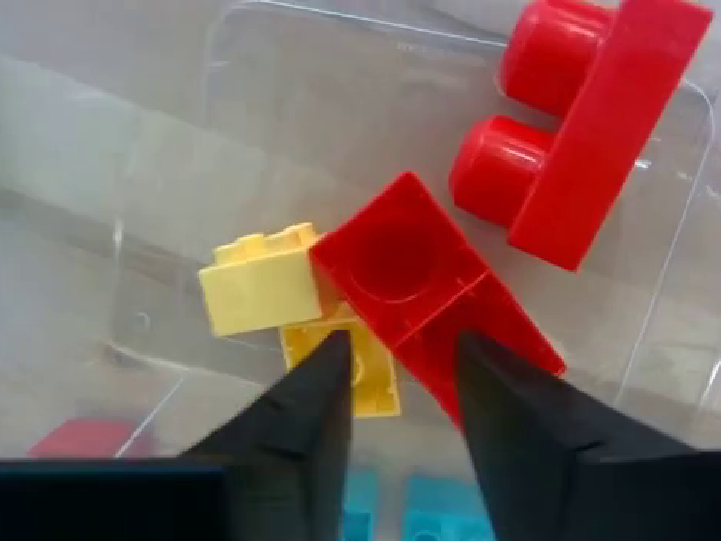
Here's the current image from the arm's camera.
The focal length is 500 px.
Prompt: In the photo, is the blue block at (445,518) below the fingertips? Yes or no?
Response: Yes.

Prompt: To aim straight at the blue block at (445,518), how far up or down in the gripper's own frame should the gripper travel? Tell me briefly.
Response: 7.7 cm down in the tool frame.

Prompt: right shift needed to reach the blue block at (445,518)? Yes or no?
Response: yes

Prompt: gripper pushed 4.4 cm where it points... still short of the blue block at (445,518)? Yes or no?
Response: no

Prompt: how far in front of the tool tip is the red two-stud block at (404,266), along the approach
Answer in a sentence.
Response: I'd say 2.0 cm.

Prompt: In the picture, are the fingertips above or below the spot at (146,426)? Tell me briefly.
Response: The fingertips appear above the spot at (146,426) in the picture.

